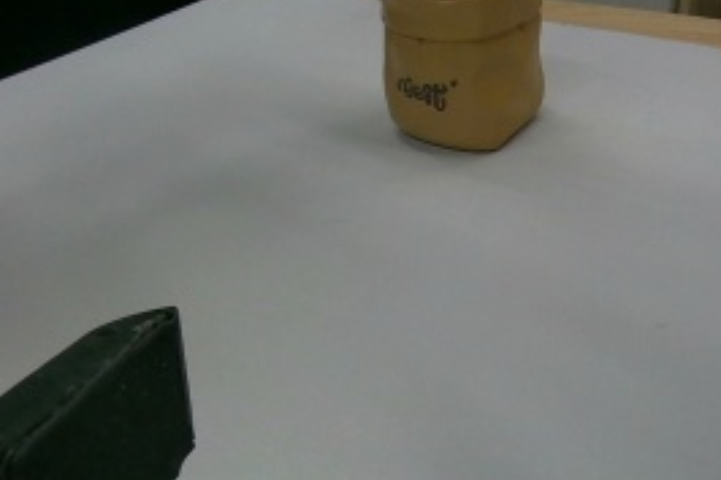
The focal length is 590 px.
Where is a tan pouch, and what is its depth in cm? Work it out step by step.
Position in the image: (459, 47)
Endpoints: (385, 58), (537, 54)
Size in the image = sqrt((537 - 385)^2 + (58 - 54)^2) = 152 px
Physical size ≈ 7.5 cm
Depth = focal length * physical size / size in the image = 590 * 7.5 / 152 = 29.1 cm
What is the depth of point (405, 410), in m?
0.190
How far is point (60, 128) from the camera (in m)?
0.417
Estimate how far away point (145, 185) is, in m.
0.334
